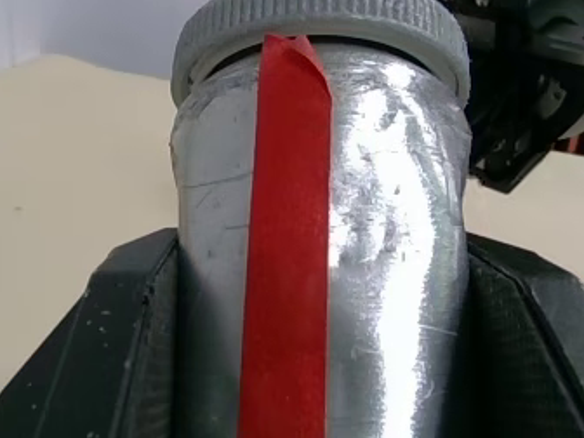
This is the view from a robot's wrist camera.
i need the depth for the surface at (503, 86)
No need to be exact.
From where the picture was taken, the surface at (503, 86) is about 19 cm away.
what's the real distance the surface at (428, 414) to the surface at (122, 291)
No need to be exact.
The direct distance between the surface at (428, 414) and the surface at (122, 291) works out to 4 cm.
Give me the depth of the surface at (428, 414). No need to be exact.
The camera is separated from the surface at (428, 414) by 7 cm.
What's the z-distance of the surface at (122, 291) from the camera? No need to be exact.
The surface at (122, 291) is at a depth of 8 cm.
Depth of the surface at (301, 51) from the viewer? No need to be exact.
The distance from the camera to the surface at (301, 51) is 9 cm.
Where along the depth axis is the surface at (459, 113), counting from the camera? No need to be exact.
The surface at (459, 113) is at a depth of 10 cm.
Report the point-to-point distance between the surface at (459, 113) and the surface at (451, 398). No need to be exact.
The Euclidean distance from the surface at (459, 113) to the surface at (451, 398) measures 5 cm.
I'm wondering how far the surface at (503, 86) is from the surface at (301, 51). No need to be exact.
The direct distance between the surface at (301, 51) and the surface at (503, 86) works out to 12 cm.
